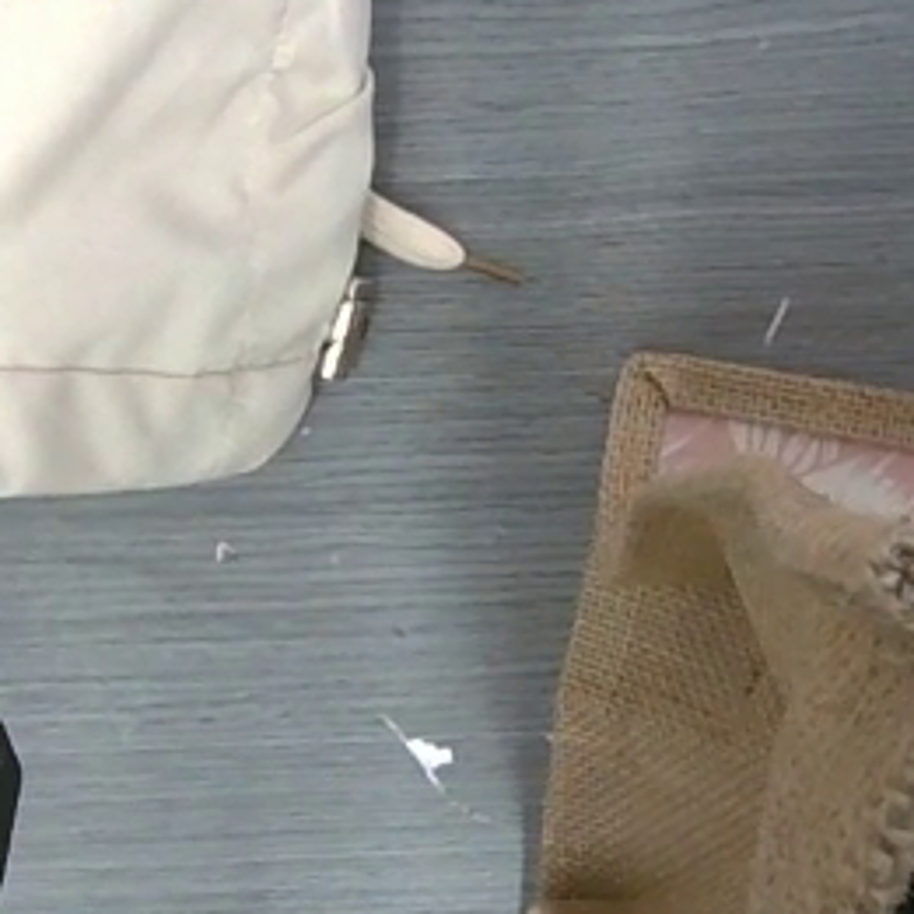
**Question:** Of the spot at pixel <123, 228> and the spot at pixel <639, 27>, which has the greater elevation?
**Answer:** The spot at pixel <123, 228> is higher.

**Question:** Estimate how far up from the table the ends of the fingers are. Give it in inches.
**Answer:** The tips are 6.7 inches up.

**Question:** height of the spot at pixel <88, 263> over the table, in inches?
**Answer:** It's 1.6 inches up.

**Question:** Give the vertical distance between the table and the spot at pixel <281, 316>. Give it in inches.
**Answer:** It's 0.9 inches up.

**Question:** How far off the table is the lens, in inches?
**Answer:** The camera is at 12.2 inches.

